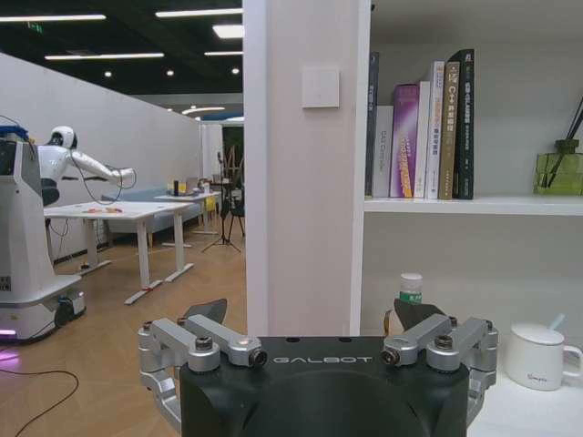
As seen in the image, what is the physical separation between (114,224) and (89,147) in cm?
106.7

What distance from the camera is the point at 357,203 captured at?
0.592 metres

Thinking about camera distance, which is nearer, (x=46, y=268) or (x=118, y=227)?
(x=46, y=268)

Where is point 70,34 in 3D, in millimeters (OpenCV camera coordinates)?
(-3813, -3243, 6092)

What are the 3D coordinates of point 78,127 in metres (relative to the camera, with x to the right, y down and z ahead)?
(-2.546, -1.132, 4.226)

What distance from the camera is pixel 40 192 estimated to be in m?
2.323

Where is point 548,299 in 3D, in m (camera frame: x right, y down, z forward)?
(0.602, 0.182, 0.834)

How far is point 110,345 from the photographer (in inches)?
89.01

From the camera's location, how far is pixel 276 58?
81.9cm

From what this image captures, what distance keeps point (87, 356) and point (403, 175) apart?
2242 mm

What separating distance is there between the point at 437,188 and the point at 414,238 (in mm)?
229

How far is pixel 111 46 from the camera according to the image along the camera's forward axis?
606.4cm

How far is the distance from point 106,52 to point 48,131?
9.523 ft

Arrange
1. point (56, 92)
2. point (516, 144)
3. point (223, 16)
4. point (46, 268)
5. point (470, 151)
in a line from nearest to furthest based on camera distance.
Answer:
point (470, 151) < point (516, 144) < point (46, 268) < point (56, 92) < point (223, 16)

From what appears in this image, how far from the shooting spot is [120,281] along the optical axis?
11.293 feet

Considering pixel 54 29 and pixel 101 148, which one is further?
pixel 54 29

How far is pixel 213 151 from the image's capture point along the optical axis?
19.278 ft

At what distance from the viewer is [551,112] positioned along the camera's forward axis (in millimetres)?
768

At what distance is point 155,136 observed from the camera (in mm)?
5791

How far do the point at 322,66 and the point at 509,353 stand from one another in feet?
2.334

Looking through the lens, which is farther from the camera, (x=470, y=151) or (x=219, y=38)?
(x=219, y=38)

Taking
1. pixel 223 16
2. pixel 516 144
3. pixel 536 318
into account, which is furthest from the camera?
pixel 223 16

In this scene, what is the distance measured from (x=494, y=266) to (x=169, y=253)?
13.813 ft
